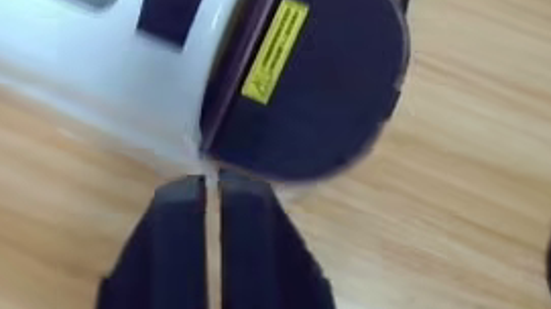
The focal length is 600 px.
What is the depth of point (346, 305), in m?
0.43
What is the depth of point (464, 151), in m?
0.43
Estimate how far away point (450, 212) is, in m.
0.42
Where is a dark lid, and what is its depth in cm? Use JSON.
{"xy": [312, 88], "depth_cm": 26.6}
